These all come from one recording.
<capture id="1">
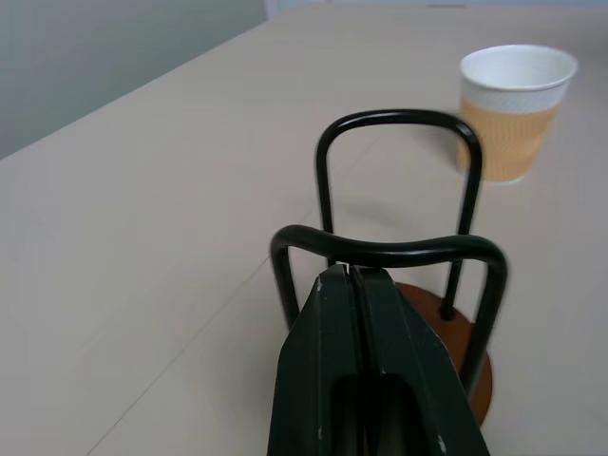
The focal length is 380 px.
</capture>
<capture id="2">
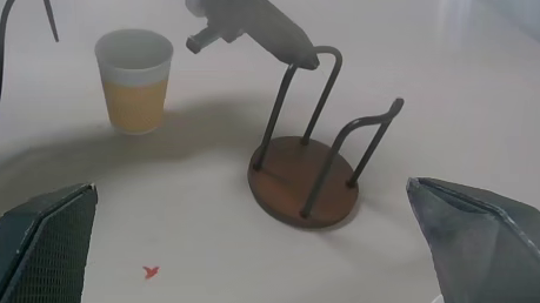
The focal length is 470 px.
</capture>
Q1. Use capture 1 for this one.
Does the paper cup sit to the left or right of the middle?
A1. right

